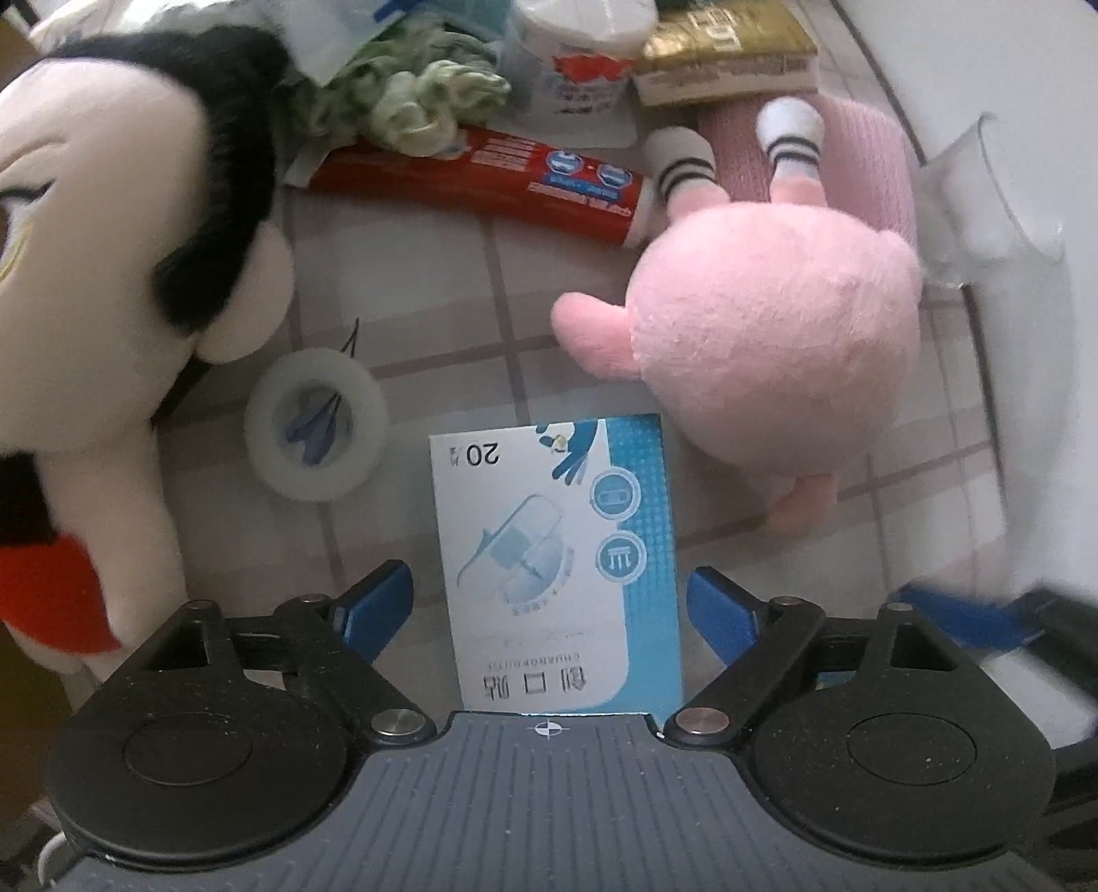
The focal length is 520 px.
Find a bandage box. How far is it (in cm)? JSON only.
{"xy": [554, 519], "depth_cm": 12.4}
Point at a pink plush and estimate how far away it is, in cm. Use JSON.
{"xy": [768, 326], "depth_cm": 11.0}
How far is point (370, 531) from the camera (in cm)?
15.4
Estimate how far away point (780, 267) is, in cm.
11.0
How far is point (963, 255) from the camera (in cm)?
16.4
